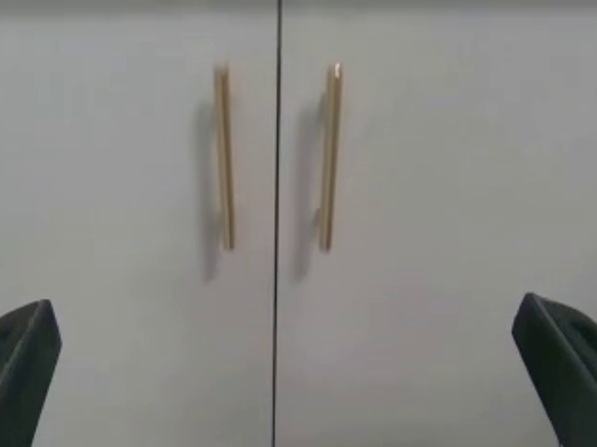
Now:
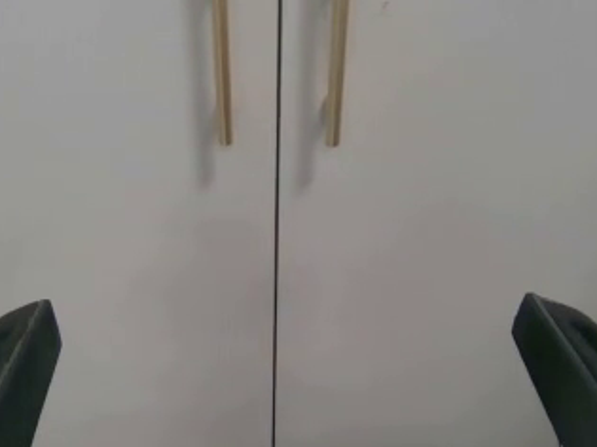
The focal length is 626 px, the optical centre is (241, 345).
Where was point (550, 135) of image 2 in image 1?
[524, 234]
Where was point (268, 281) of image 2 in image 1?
[267, 354]
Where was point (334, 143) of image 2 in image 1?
[327, 245]
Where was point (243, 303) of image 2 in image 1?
[244, 373]
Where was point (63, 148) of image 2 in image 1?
[81, 243]
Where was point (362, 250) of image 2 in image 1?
[354, 329]
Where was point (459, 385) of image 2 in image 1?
[446, 443]
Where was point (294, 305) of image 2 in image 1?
[292, 375]
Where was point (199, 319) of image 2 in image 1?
[204, 386]
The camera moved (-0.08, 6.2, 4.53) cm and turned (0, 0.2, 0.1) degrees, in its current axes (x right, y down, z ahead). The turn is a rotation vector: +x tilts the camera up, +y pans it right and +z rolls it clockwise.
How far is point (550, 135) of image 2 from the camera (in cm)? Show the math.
Match in image 1: (524, 234)
Lens distortion: small
Corrected for the turn = (524, 234) rotated by (0, -0.2, -0.1) degrees = (521, 234)
Shift in y = 234 - 135 = 99 px
Pixels from centre = 234 - 345 = -111 px
Depth = (focal length · move down - pixels from centre · move ahead) / shift = (626 · 6.2 - (-111) · 4.53) / 99 = (3881.2 - (-502.83)) / 99 = 4384.03 / 99 = 44.3 cm
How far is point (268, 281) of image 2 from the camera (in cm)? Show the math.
Match in image 1: (267, 354)
Lens distortion: small
Corrected for the turn = (267, 354) rotated by (0, -0.2, -0.1) degrees = (265, 354)
Shift in y = 354 - 281 = 73 px
Pixels from centre = 354 - 345 = 9 px
Depth = (focal length · move down - pixels from centre · move ahead) / shift = (626 · 6.2 - 9 · 4.53) / 73 = (3881.2 - 40.77) / 73 = 3840.43 / 73 = 52.6 cm
